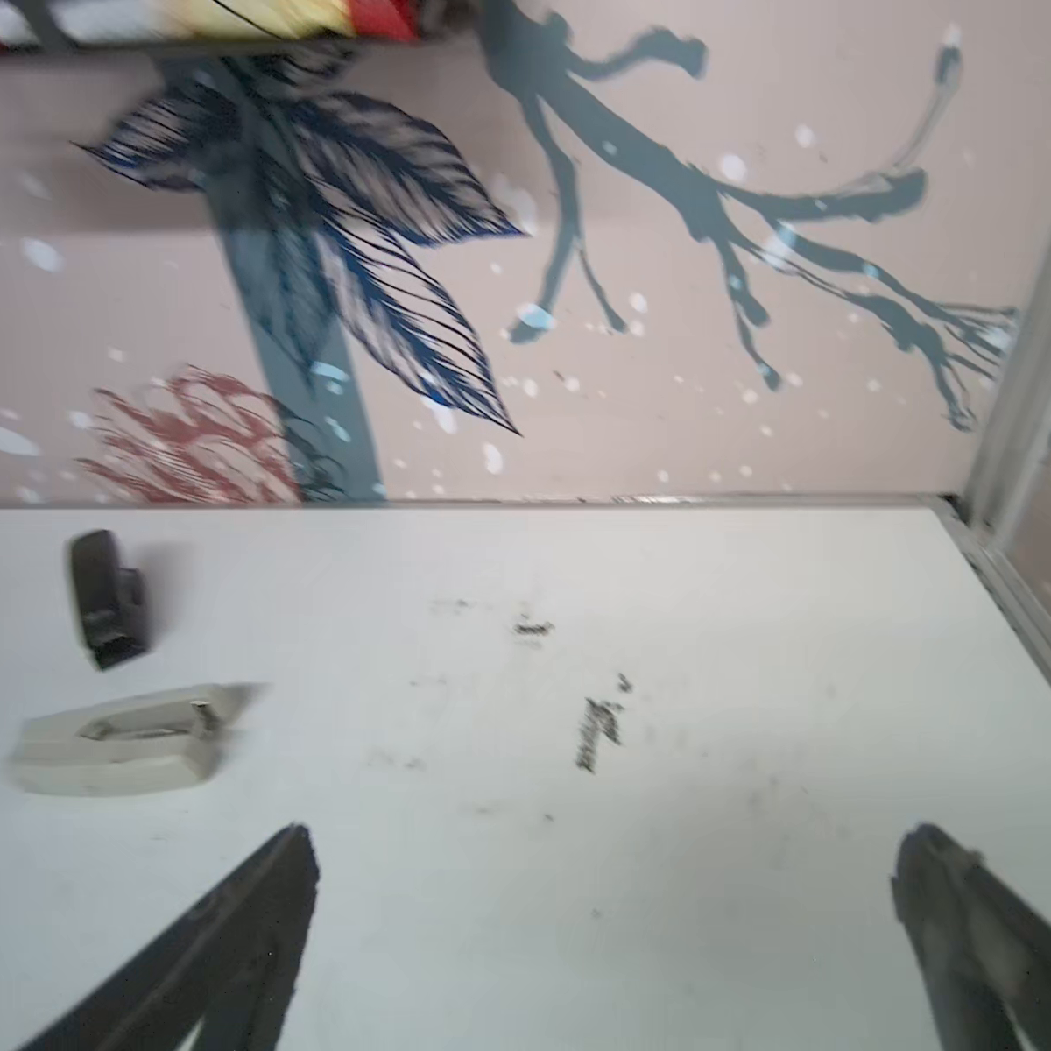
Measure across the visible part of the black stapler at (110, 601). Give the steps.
Physical size ≈ 10.0 cm
Opposite edges: (97, 530), (121, 661)
Apparent size = √((121 − 97)² + (661 − 530)²) = 133 px
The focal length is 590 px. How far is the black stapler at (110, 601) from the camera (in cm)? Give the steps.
Depth = focal length × physical size ÷ apparent size = 590 × 10.0 ÷ 133 = 44.4 cm
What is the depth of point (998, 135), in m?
0.408
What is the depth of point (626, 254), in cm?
46.9
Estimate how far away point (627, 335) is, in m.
0.504
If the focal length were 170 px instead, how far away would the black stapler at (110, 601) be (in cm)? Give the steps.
Depth = focal length × physical size ÷ apparent size = 170 × 10.0 ÷ 133 = 12.8 cm
